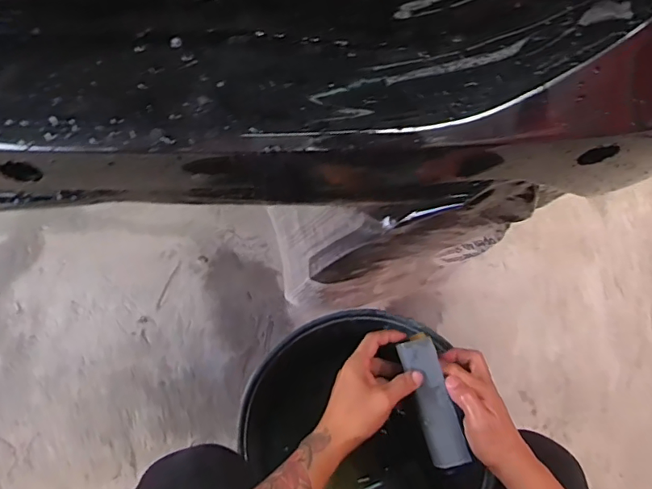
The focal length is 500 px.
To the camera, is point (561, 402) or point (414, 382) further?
point (561, 402)

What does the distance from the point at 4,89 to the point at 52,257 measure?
2.535ft

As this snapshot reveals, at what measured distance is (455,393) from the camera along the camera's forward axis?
0.55 m

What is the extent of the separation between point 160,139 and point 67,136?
0.06 meters

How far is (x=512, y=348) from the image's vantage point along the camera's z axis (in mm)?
971

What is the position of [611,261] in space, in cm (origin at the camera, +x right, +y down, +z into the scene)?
(61.2, 3.5, 107.5)

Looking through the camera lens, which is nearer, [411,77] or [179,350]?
[411,77]

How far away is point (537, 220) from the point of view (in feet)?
3.60

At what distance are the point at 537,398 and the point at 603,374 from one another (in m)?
0.15

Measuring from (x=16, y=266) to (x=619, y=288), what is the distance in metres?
1.24

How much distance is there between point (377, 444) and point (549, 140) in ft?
1.77

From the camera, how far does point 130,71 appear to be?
0.35 meters

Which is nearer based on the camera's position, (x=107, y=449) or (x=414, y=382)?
(x=414, y=382)

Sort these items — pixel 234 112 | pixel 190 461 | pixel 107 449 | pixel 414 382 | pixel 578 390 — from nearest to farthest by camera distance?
1. pixel 234 112
2. pixel 190 461
3. pixel 414 382
4. pixel 107 449
5. pixel 578 390

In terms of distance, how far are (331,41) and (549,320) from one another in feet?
2.79

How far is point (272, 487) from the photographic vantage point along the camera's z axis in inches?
18.22

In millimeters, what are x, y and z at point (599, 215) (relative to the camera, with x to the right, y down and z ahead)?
(608, -64, 1112)

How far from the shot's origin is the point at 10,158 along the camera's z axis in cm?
34.2

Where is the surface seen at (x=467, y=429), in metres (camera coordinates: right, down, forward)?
(0.151, 0.198, 0.535)

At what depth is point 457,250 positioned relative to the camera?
0.66 metres

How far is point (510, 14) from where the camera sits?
1.116 ft

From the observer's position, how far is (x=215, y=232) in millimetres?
1071

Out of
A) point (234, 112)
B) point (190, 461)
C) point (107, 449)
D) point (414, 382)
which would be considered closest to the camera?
point (234, 112)
